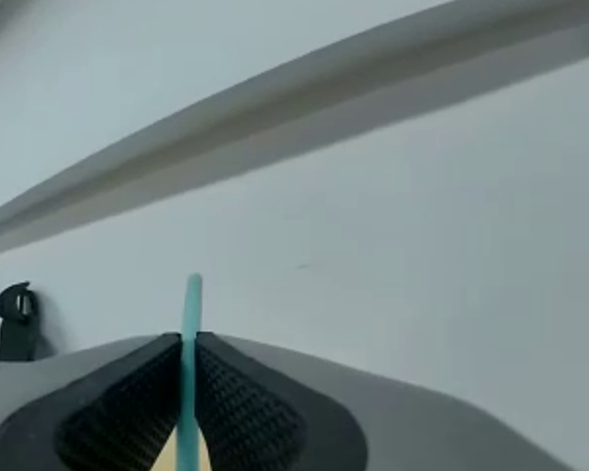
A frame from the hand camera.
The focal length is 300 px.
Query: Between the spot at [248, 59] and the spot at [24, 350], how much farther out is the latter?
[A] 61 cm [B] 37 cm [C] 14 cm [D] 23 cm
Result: [C] 14 cm
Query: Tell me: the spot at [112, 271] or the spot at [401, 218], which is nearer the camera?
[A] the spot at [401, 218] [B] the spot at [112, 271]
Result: [A] the spot at [401, 218]
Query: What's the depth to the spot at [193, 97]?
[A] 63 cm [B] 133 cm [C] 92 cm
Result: [A] 63 cm
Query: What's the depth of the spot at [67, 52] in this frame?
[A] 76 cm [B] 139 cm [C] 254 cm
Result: [A] 76 cm
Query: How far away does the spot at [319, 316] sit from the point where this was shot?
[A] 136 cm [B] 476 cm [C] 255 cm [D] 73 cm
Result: [D] 73 cm
